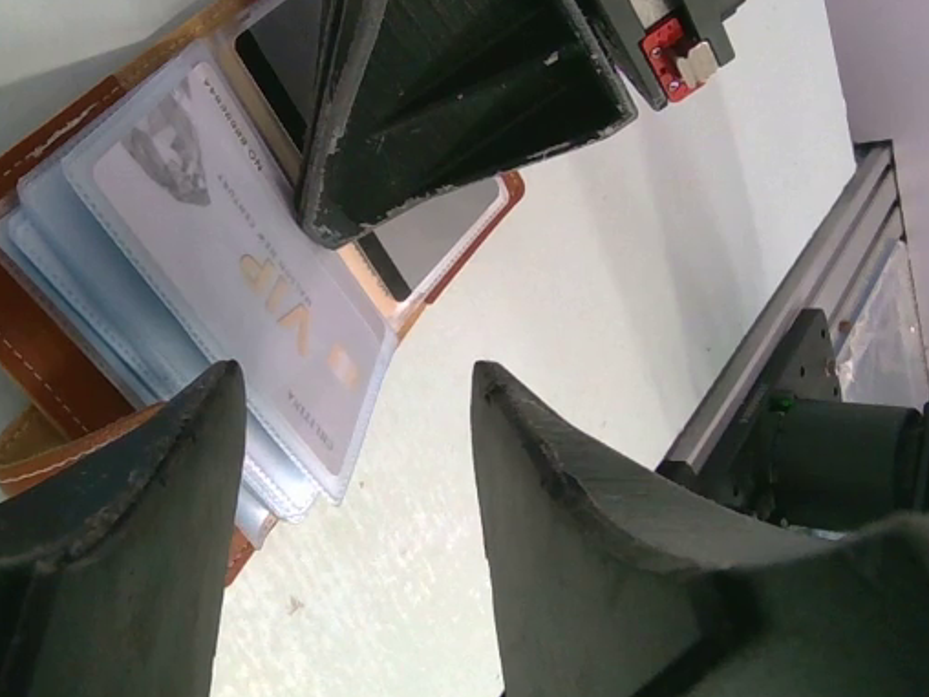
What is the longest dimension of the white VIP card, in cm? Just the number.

9.4

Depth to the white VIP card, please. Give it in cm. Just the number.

16.7

